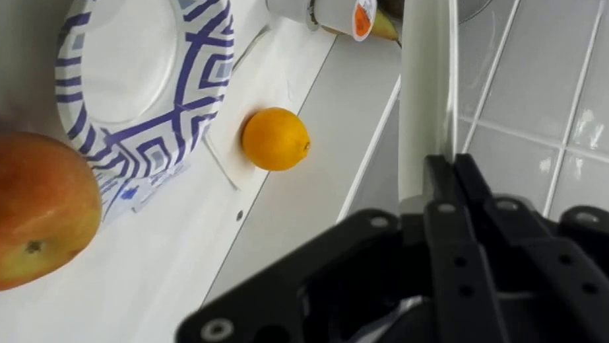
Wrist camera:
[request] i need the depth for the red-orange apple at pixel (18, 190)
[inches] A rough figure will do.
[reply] 9 in
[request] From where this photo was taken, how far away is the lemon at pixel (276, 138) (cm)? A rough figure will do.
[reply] 48 cm
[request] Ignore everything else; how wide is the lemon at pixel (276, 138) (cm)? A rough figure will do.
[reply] 7 cm
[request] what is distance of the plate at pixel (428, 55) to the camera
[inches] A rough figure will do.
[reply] 6 in
